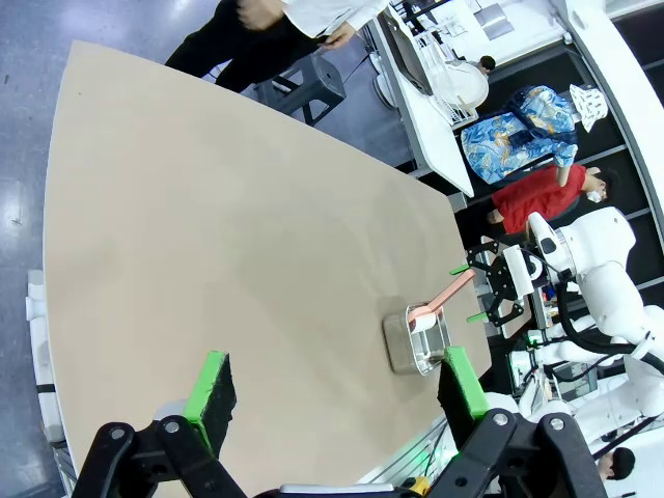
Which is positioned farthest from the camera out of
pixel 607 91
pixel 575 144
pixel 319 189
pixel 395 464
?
pixel 607 91

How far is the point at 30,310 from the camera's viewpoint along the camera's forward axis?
0.782 metres

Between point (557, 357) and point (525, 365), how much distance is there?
0.654ft

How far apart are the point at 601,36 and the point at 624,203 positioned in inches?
80.06

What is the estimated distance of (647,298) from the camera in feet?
9.935

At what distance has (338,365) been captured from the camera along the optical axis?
52.7 centimetres

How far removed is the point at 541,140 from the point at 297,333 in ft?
5.905

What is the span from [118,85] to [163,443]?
1.369 ft

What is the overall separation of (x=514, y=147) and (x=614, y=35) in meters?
3.293

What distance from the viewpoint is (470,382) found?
111 millimetres

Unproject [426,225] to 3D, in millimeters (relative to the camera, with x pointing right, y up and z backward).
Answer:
(257, 78, -989)

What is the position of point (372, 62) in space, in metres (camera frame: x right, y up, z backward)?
(0.454, 2.085, -3.716)

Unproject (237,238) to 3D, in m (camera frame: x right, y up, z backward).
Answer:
(-0.115, 0.020, -0.449)

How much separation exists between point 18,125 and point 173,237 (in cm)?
104.3

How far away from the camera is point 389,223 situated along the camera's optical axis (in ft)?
2.619

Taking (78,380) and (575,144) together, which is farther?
(575,144)

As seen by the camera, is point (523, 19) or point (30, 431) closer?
point (30, 431)

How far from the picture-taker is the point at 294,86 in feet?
6.606

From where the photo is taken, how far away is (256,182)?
0.506m

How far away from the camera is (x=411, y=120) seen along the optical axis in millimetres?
1276

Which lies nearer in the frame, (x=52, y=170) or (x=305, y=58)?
(x=52, y=170)

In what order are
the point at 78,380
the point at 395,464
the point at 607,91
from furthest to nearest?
1. the point at 607,91
2. the point at 395,464
3. the point at 78,380

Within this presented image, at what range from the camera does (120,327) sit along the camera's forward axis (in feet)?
0.987
